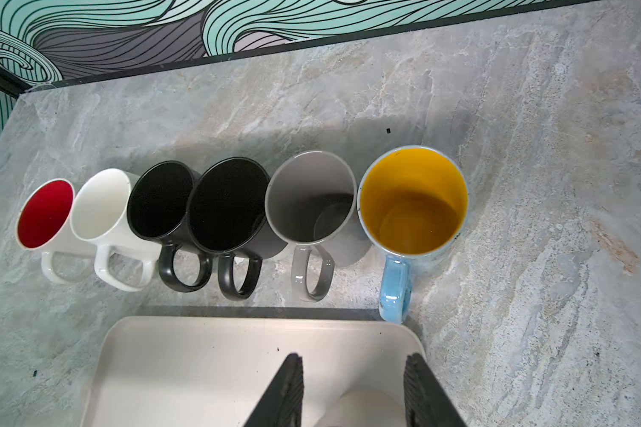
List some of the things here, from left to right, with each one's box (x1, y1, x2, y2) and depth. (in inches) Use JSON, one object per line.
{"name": "white mug", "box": [14, 178, 96, 285], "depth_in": 14.3}
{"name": "white mug", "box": [69, 169, 161, 292], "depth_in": 13.5}
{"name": "black mug", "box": [127, 161, 213, 292], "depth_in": 12.8}
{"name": "black mug", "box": [186, 157, 286, 301], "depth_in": 12.4}

